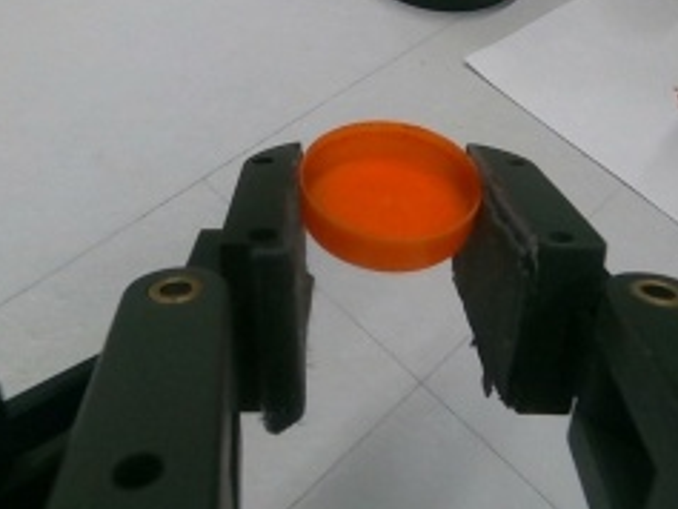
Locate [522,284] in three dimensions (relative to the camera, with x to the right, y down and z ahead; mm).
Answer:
(22, 4, 75)

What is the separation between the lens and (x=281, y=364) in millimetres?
78

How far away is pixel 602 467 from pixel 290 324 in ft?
0.13

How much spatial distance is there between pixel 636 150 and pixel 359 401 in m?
0.13

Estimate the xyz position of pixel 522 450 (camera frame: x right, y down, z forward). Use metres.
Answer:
(0.044, 0.047, 0.149)

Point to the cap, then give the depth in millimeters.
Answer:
(390, 195), 87 millimeters

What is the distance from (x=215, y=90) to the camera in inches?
8.58

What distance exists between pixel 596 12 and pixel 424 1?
71mm

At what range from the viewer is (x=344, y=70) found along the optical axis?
226mm

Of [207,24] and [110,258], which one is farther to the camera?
[207,24]

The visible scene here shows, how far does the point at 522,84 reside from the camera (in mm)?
225

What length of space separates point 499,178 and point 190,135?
0.14m

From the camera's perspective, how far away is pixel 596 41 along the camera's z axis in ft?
0.79

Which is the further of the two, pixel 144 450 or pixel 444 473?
pixel 444 473

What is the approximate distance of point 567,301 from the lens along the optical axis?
0.239 feet

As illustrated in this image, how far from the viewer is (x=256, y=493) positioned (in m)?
0.14

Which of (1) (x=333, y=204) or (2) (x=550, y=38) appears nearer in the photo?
(1) (x=333, y=204)

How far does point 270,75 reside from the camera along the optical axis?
223 millimetres
